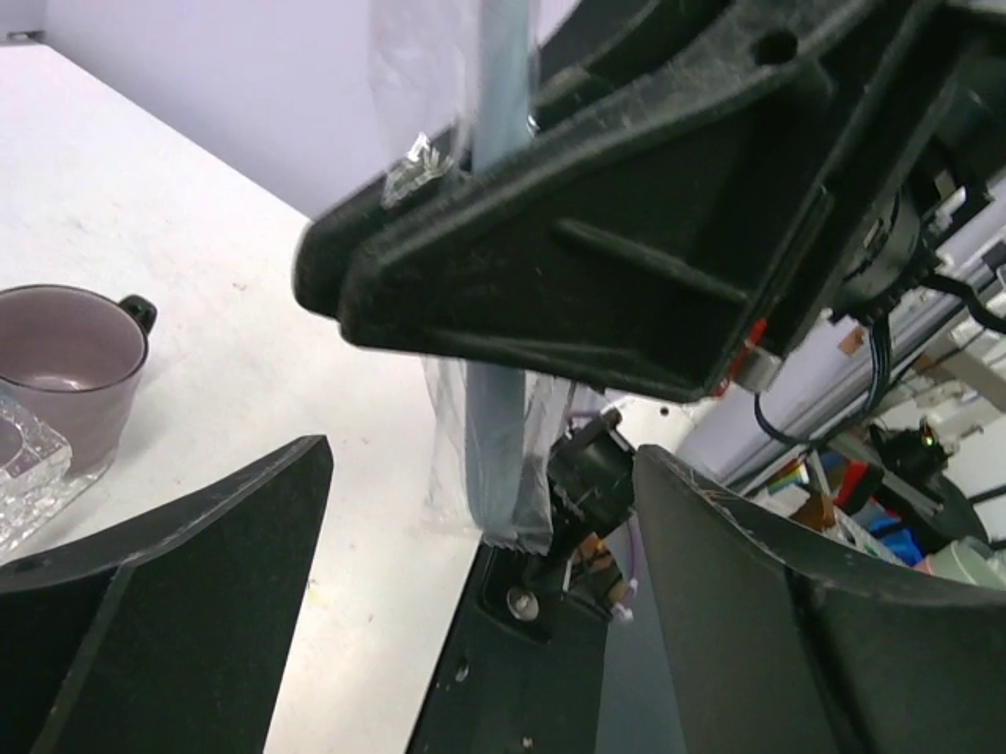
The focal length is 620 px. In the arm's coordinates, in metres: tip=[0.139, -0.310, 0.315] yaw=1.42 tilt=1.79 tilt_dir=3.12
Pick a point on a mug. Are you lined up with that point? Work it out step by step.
Mug: pixel (63, 355)
Spot straight below the gripper: (478, 455)
Error right in the image ≈ -0.186 m
Error up in the image ≈ 0.226 m
Image right, in the arm's axes = (cos(yaw), sin(yaw)) = (cos(1.42), sin(1.42)) = (0.150, 0.989)
Image up, in the arm's axes = (-sin(yaw), cos(yaw)) = (-0.989, 0.150)
Move = error right × image right + error up × image up = -0.186 × (0.150, 0.989) + 0.226 × (-0.989, 0.150) = (-0.251, -0.150) m
Goal = tip + move = (0.139, -0.310) + (-0.251, -0.150) = (-0.112, -0.460) m
Distance to move = √((-0.251)² + (-0.150)²) = 0.292 m
Lined up (within 0.02 m)? 0.292 ≥ 0.02, so no
